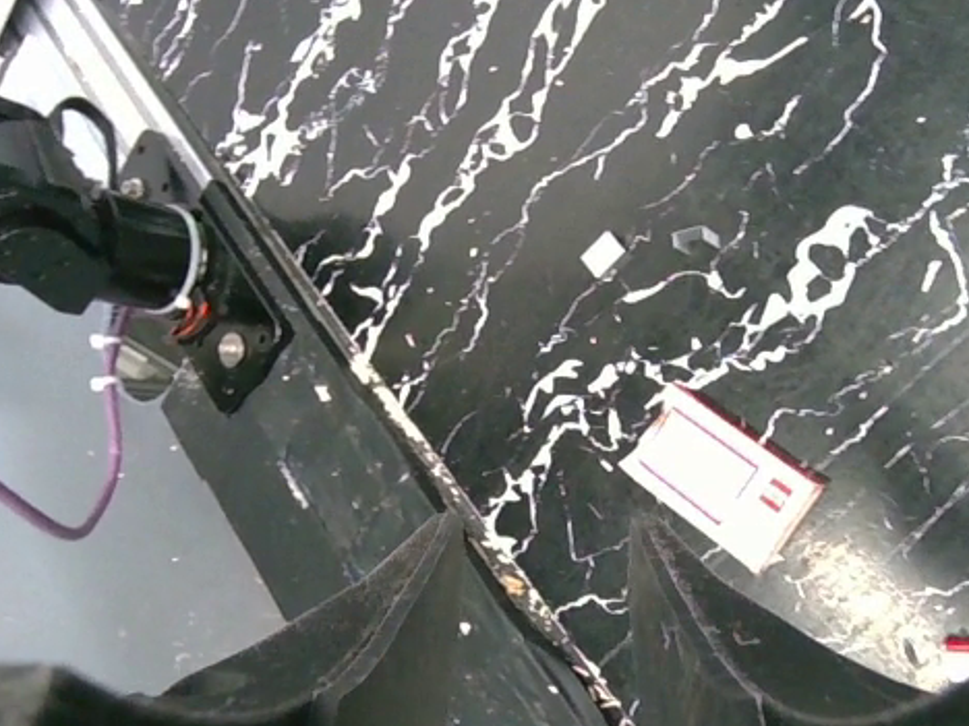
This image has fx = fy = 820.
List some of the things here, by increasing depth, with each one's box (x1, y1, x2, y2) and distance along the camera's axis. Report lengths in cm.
- white and red box: [621, 387, 826, 573], 29.6 cm
- small white cube: [582, 232, 627, 279], 33.7 cm

